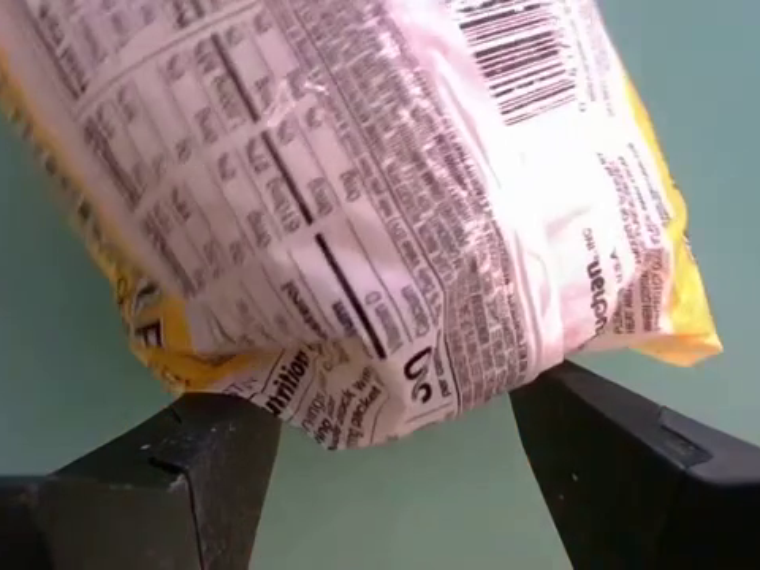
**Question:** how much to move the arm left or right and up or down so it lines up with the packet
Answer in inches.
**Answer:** left by 0.4 inches, up by 1.7 inches

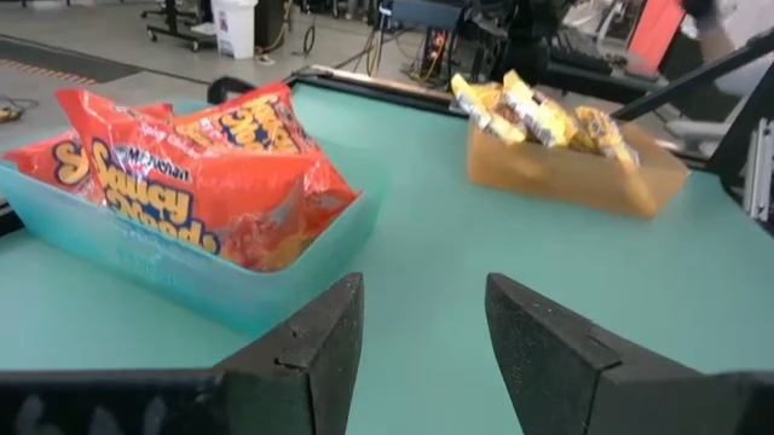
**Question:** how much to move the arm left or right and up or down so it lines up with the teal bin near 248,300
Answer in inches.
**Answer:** left by 4.1 inches, down by 3.1 inches

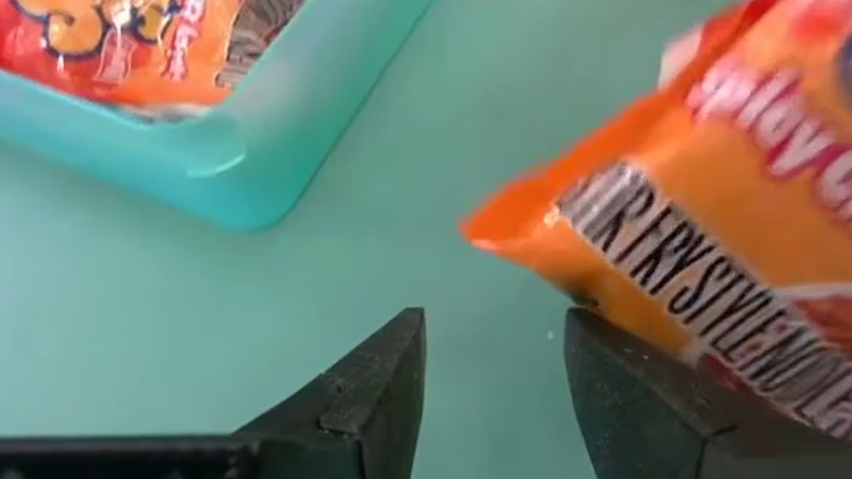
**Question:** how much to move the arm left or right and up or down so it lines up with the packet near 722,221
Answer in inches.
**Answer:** right by 1.5 inches, up by 1.1 inches

